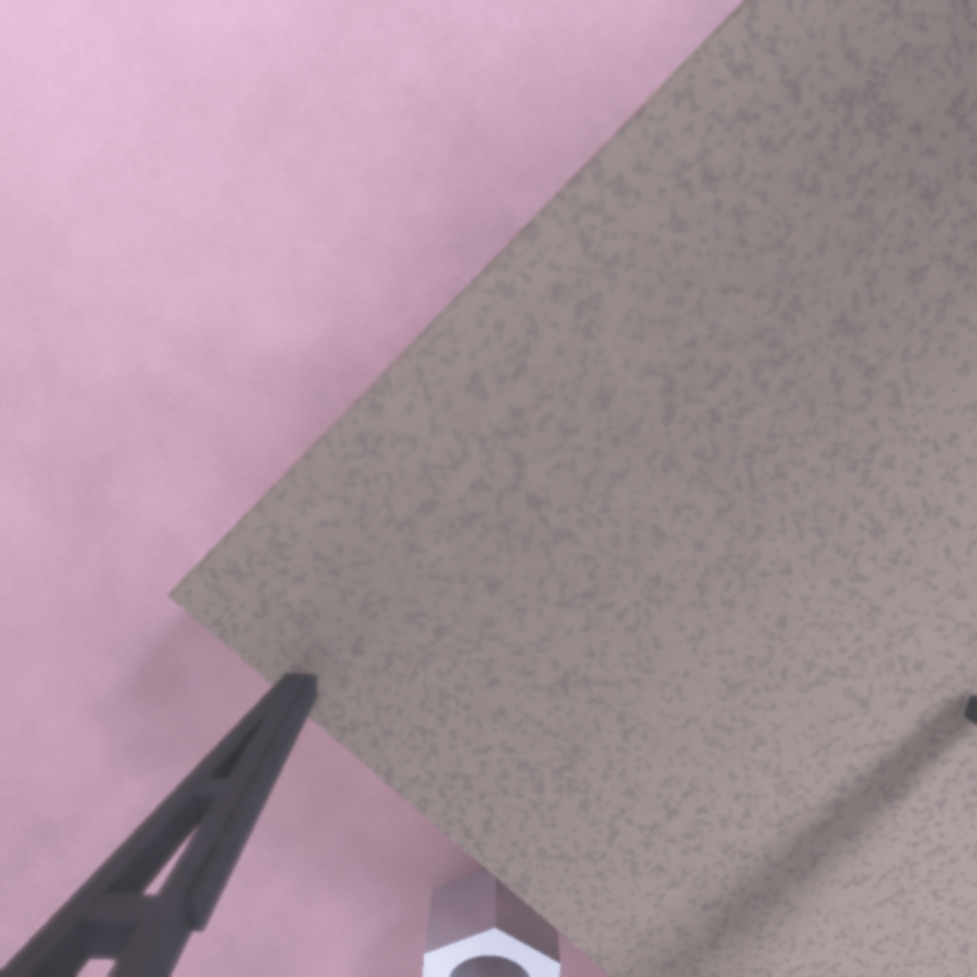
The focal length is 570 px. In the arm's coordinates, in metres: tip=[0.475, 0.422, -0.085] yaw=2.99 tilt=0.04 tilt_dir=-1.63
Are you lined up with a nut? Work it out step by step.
Nut: pixel (487, 927)
Spot straight below the gripper: (638, 689)
Gap right in the image: about -0.024 m
Gap up in the image: about -0.074 m
Image right, in the arm's axes = (cos(yaw), sin(yaw)) = (cos(2.99), sin(2.99)) = (-0.989, 0.151)
Image up, in the arm's axes = (-sin(yaw), cos(yaw)) = (-0.151, -0.989)
Move = gap right * image right + gap up * image up = -0.024 * (-0.989, 0.151) + (-0.074) * (-0.151, -0.989) = (0.035, 0.070) m
New position = tip + move = (0.475, 0.422) + (0.035, 0.070) = (0.510, 0.492) m
Length of the move = sqrt(0.035^2 + 0.070^2) = 0.078 m
Lined up (within 0.02 m)? 0.078 >= 0.02, so no
